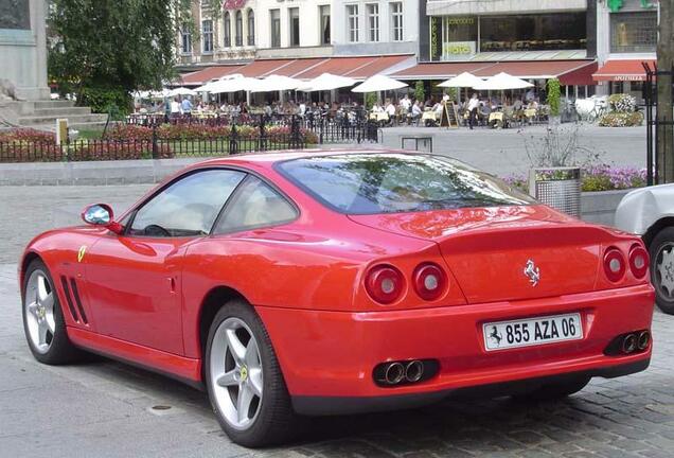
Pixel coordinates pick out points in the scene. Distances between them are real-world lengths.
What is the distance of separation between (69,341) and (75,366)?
0.88 feet

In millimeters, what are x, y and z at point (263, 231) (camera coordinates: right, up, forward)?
(-360, -13, 6059)

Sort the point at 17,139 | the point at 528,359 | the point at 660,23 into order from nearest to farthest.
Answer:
the point at 528,359, the point at 660,23, the point at 17,139

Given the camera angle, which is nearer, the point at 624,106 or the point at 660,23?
the point at 660,23

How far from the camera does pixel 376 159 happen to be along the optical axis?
22.3 feet

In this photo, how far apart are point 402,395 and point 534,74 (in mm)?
56730

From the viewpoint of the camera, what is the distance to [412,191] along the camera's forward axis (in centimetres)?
632

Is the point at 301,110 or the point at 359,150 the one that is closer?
the point at 359,150

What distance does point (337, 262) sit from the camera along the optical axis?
5445mm

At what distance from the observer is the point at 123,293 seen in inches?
273

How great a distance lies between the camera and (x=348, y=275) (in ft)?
17.6

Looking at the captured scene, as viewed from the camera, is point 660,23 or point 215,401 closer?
point 215,401

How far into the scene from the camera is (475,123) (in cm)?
5531

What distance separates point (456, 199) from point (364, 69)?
63.4 meters

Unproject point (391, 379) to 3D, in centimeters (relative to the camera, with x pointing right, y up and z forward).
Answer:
(24, -65, 536)

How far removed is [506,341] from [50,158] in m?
22.5

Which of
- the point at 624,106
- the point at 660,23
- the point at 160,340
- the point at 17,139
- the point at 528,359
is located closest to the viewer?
the point at 528,359

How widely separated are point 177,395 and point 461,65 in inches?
2404

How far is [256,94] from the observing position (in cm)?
7631

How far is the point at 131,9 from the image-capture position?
130 feet

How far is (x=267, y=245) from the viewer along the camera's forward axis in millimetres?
5844

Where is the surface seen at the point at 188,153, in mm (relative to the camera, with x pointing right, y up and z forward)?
(-3456, 1759, 28766)

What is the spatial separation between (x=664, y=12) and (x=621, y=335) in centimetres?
841
